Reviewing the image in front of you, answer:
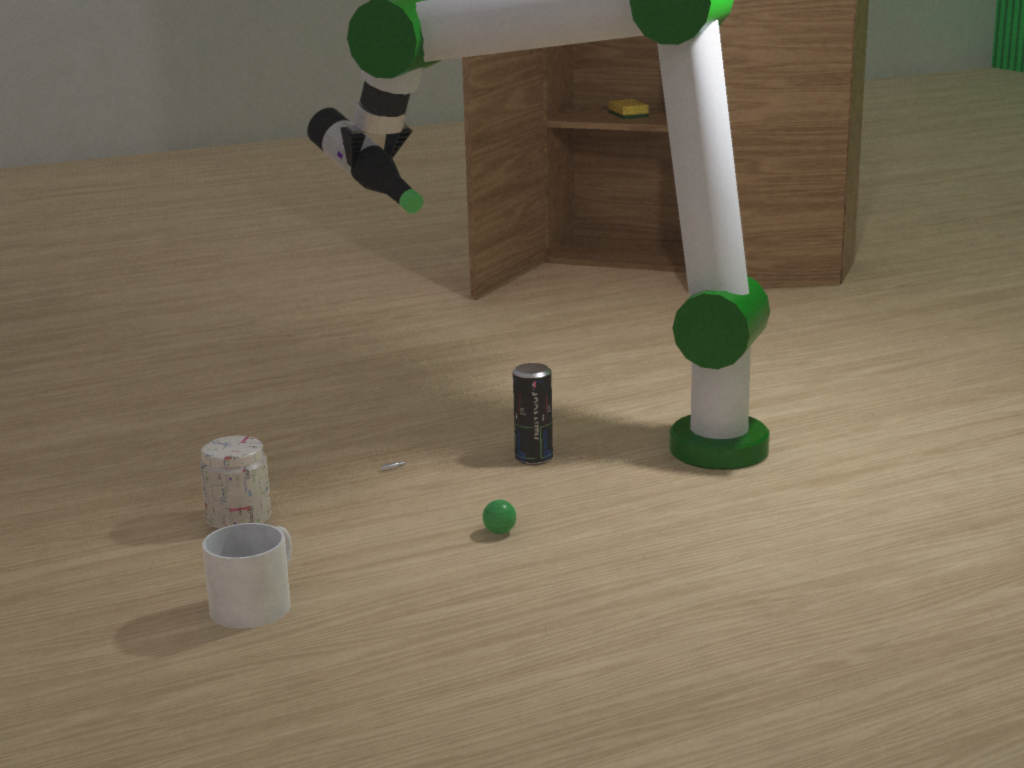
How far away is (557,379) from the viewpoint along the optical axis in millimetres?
2354

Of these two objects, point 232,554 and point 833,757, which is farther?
point 232,554

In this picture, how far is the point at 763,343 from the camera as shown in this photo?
2.499m

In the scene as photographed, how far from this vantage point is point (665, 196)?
3.069 m

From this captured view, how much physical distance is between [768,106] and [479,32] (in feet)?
2.983

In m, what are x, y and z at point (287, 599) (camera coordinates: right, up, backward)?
(-0.252, -0.242, -1.645)

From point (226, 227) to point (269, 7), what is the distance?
1.186m

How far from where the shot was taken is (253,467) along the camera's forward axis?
182.8cm

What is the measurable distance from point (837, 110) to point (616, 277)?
533 mm

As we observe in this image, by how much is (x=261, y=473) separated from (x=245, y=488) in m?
0.029

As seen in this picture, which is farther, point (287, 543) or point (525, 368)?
point (525, 368)

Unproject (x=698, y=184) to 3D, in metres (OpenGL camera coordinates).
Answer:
(0.242, 0.259, -1.900)

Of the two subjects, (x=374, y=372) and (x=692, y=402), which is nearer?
(x=692, y=402)

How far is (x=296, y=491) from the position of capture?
1.962 meters

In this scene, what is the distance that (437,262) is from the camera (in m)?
3.053

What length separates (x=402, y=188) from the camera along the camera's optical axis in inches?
81.38

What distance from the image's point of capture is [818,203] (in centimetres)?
275.5

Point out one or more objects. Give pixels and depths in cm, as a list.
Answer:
- mug (249, 578): 159.6 cm
- jar (235, 481): 181.9 cm
